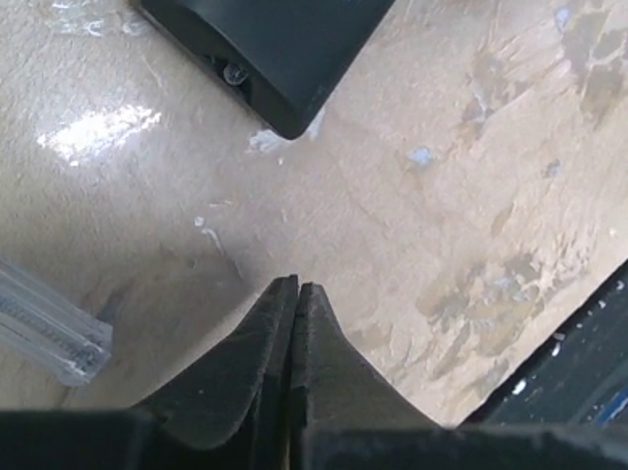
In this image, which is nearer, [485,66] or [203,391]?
[203,391]

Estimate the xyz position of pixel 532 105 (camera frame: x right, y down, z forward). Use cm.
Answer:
(7.4, -4.4, 20.9)

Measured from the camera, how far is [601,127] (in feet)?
0.782

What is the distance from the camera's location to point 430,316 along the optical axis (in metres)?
0.208

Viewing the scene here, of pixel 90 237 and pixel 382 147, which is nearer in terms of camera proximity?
pixel 90 237

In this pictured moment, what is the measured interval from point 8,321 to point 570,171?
195 millimetres

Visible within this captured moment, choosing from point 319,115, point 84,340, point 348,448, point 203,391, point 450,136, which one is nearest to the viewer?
point 348,448

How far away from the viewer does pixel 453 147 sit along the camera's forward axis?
19.2cm

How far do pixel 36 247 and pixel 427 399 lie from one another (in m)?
0.143

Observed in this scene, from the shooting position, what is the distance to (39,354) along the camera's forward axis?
12.9 cm

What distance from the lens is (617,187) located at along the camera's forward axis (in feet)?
0.843

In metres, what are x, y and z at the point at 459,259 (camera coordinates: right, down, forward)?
(0.049, 0.008, 0.209)

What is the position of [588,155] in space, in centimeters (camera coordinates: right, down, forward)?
(10.6, -3.1, 23.8)

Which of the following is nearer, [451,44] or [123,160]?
[123,160]

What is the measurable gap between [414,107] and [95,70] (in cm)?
9.0

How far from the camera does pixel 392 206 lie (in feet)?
0.604

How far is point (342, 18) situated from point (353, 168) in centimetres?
4.6

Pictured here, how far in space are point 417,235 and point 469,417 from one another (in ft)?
0.281

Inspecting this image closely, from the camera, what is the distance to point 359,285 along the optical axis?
7.30 inches

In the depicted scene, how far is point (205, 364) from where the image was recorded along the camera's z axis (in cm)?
9.6

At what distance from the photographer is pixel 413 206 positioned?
189 millimetres

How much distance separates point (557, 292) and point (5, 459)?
247mm

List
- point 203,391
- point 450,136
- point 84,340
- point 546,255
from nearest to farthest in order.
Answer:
point 203,391, point 84,340, point 450,136, point 546,255
